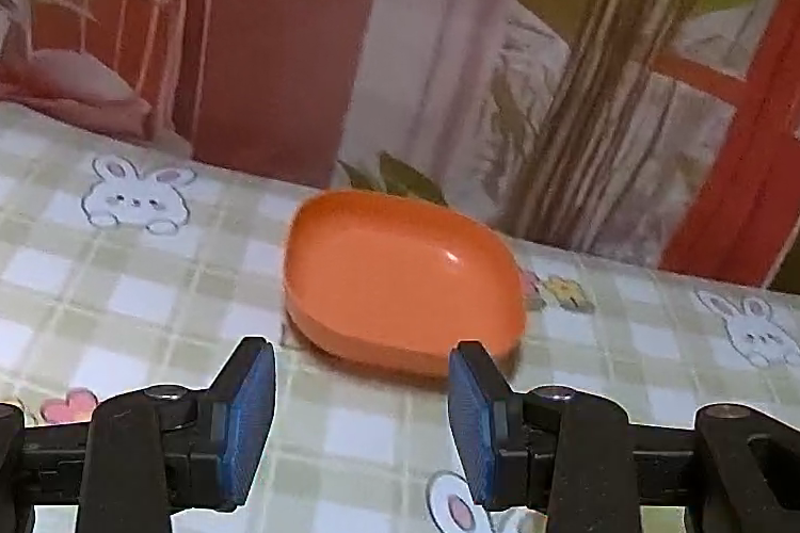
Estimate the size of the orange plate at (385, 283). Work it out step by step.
Real size ≈ 14.9 cm
Edge pixels: (284, 265), (524, 305)
Size in the image = √((524 - 284)² + (305 - 265)²) = 243 px
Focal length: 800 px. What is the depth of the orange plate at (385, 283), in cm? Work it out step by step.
Depth = focal length · real size / size in the image = 800 · 14.9 / 243 = 49.1 cm
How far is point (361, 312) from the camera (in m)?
0.479
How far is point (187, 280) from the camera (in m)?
0.473
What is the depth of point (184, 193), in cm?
54.8
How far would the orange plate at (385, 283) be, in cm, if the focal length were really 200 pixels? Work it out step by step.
Depth = focal length · real size / size in the image = 200 · 14.9 / 243 = 12.3 cm
